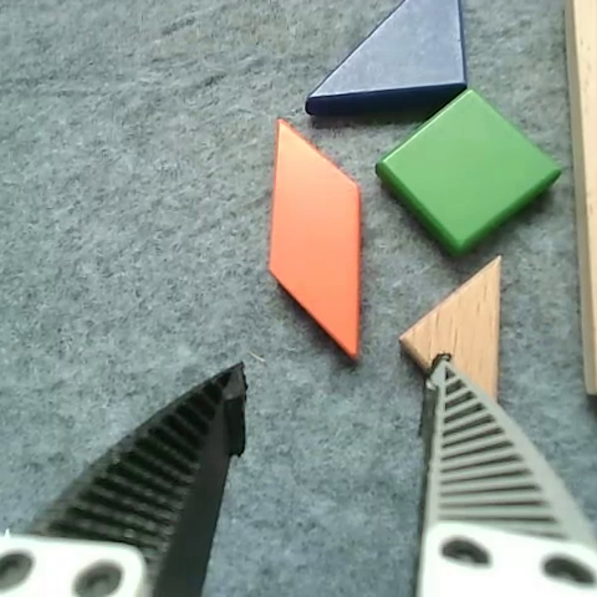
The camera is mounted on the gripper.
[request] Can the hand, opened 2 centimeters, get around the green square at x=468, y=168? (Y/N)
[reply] N
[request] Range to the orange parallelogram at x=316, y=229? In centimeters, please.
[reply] 15.9 centimeters.
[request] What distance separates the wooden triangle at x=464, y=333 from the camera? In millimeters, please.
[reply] That's 146 millimeters.
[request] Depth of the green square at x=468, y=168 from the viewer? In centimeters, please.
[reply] It's roughly 15.5 centimeters from the lens.
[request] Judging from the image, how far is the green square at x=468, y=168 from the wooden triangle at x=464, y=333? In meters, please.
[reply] approx 0.046 meters
